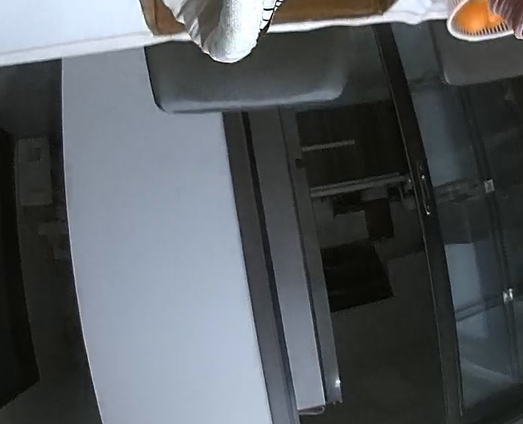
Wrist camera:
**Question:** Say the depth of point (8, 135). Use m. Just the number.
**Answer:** 3.15

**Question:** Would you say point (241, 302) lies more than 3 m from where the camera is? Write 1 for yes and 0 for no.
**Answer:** 0

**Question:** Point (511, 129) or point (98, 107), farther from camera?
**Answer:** point (511, 129)

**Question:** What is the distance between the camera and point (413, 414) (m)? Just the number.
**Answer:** 2.54

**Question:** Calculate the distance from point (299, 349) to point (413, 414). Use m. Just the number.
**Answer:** 1.49

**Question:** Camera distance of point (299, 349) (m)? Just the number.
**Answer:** 1.63

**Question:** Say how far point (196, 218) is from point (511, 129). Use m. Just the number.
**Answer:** 1.46

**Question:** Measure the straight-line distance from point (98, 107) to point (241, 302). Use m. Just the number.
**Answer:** 0.84

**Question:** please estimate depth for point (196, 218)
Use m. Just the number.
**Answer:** 1.46

